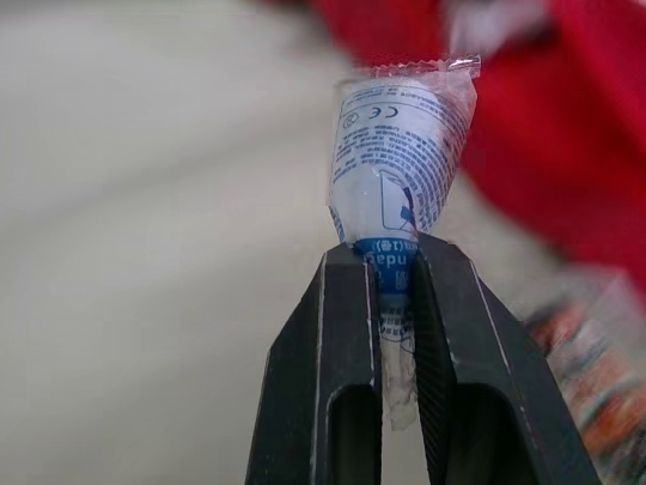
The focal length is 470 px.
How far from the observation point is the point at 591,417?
0.119 m

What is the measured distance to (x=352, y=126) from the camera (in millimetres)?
99

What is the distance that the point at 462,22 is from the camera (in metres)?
0.194

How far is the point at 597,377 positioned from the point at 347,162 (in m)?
0.090

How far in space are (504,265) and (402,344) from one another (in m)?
0.089

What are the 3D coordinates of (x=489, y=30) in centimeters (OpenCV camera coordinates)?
(7.1, -9.0, 19.2)

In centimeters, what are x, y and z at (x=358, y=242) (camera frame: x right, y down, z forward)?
(0.7, 0.0, 8.5)

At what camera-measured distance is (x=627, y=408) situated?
4.77 inches

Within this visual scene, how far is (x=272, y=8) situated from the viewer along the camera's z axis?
0.746 feet

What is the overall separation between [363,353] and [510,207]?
0.130 m

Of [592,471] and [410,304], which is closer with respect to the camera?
[592,471]

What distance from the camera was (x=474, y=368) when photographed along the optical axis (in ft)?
0.195

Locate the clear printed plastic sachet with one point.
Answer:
(398, 165)

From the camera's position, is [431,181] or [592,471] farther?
[431,181]

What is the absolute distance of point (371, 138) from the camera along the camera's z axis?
0.094 meters

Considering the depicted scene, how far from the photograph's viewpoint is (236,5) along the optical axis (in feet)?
0.745
